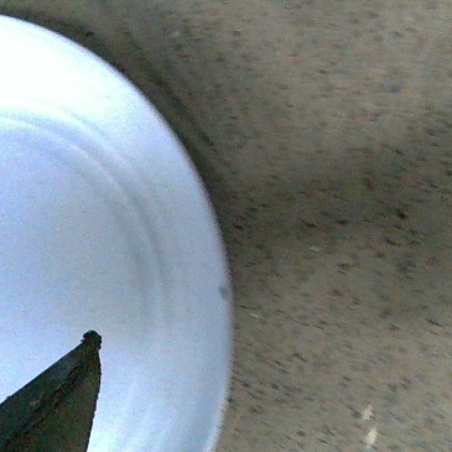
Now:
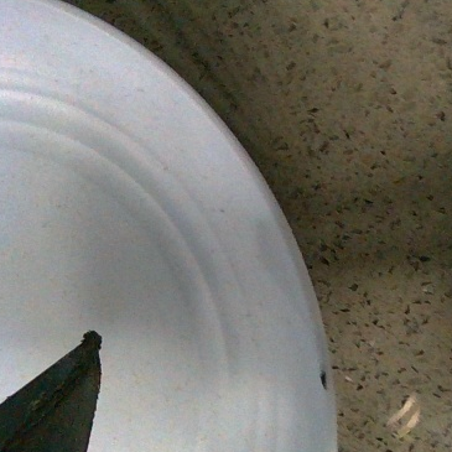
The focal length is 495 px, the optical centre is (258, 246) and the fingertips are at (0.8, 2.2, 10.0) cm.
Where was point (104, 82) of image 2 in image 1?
[81, 89]
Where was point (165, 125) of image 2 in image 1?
[122, 122]
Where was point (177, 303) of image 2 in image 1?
[127, 256]
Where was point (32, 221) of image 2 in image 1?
[20, 194]
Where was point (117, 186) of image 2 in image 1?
[84, 167]
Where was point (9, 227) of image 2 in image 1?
[1, 199]
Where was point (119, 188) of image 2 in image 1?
[86, 169]
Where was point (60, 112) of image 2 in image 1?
[45, 111]
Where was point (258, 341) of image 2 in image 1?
[186, 282]
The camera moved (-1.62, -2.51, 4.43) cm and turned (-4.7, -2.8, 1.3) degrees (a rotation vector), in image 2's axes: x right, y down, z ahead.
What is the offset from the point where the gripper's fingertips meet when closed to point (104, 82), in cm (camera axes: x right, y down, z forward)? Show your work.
Match in image 1: (81, 89)
Lens distortion: small
Corrected for the turn = (81, 89) rotated by (4.7, 2.8, -1.3) degrees = (99, 50)
Parallax in y = 50 - 82 = -32 px
Pixels from centre = 50 - 246 = -196 px
Depth = (focal length * move down - pixels from centre * move ahead) / parallax = (495 * (-2.51) - (-196) * 4.43) / (-32) = (-1242.45 - (-868.28)) / (-32) = -374.17 / (-32) = 11.7 cm
Right of the camera = (x - centre x) * depth / focal length = (104 - 258) * 11.7 / 495 = -3.6 cm
Down from the camera = (y - centre y) * depth / focal length = (82 - 246) * 11.7 / 495 = -3.9 cm
Offset = (right, down, depth) - fingertips = (-3.6, -3.9, 11.7) - (0.8, 2.2, 10.0) = (-4.4, -6.1, 1.7) cm
Between the fingers? no
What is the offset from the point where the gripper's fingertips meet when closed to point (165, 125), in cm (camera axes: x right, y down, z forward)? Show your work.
Match in image 1: (122, 122)
Lens distortion: small
Corrected for the turn = (122, 122) rotated by (4.7, 2.8, -1.3) degrees = (142, 83)
Parallax in y = 83 - 125 = -42 px
Pixels from centre = 83 - 246 = -163 px
Depth = (focal length * move down - pixels from centre * move ahead) / parallax = (495 * (-2.51) - (-163) * 4.43) / (-42) = (-1242.45 - (-722.09)) / (-42) = -520.36 / (-42) = 12.4 cm
Right of the camera = (x - centre x) * depth / focal length = (165 - 258) * 12.4 / 495 = -2.3 cm
Down from the camera = (y - centre y) * depth / focal length = (125 - 246) * 12.4 / 495 = -3.0 cm
Offset = (right, down, depth) - fingertips = (-2.3, -3.0, 12.4) - (0.8, 2.2, 10.0) = (-3.1, -5.2, 2.4) cm
Between the fingers? no
